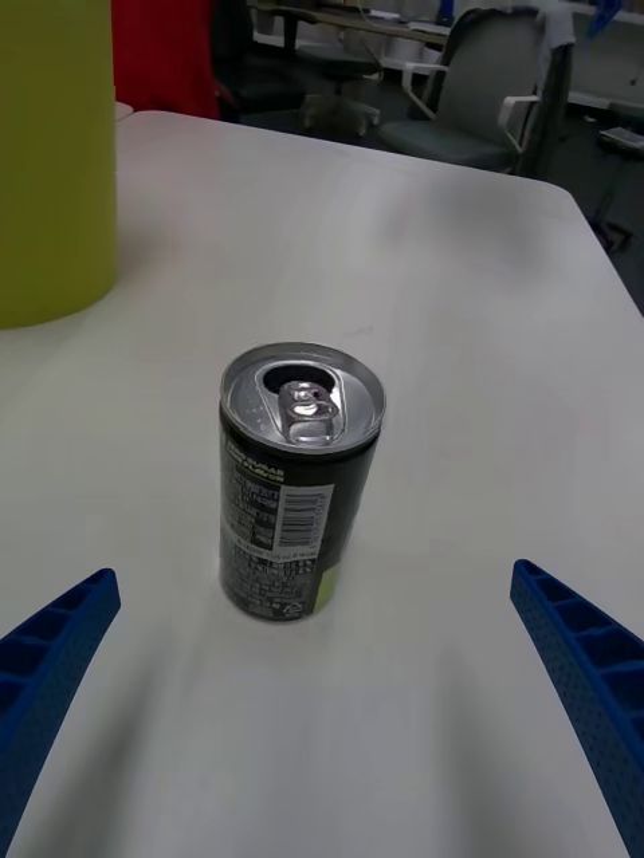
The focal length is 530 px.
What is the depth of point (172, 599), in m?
0.218
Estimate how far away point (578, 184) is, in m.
3.391
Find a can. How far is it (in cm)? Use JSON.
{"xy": [295, 445], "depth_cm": 14.8}
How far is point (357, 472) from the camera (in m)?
0.162
